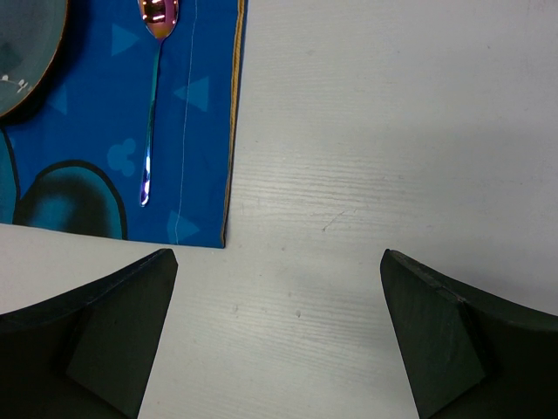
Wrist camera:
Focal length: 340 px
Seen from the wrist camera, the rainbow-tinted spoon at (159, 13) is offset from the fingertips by 10.4 centimetres to the left.
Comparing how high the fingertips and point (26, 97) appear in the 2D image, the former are lower.
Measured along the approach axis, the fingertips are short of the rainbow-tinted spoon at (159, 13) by 24.3 centimetres.
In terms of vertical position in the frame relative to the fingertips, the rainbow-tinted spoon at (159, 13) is further up.
